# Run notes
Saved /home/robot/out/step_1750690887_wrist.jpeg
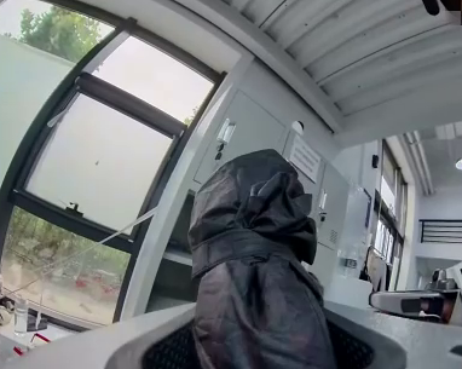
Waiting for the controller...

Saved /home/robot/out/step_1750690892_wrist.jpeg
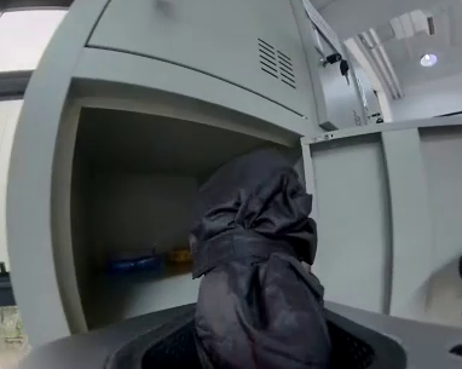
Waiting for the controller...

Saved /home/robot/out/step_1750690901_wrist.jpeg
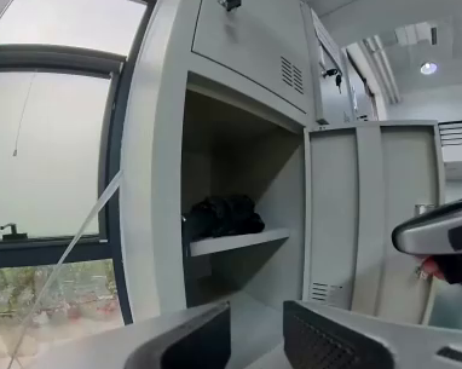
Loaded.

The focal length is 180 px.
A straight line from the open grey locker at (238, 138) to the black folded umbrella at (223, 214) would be 0.8 feet long.
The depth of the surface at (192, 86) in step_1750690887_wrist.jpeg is 4.8 feet.
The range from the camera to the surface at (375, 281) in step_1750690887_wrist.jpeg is 5.6 feet.
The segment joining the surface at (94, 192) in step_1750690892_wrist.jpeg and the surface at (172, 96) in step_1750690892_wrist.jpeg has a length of 1.3 feet.
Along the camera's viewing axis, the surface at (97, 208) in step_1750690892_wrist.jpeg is 1.3 feet out.
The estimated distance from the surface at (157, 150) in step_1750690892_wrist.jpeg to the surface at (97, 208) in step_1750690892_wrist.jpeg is 0.9 feet.
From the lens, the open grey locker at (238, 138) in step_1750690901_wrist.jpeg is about 1.5 feet away.
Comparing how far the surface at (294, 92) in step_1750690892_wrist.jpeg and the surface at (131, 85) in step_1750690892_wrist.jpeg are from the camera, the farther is the surface at (294, 92) in step_1750690892_wrist.jpeg.
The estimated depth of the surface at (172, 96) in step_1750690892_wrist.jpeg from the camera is 0.5 feet.
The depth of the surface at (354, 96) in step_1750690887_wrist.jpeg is 4.9 feet.
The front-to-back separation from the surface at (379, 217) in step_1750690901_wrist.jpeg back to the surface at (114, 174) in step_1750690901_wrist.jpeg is 1.6 feet.
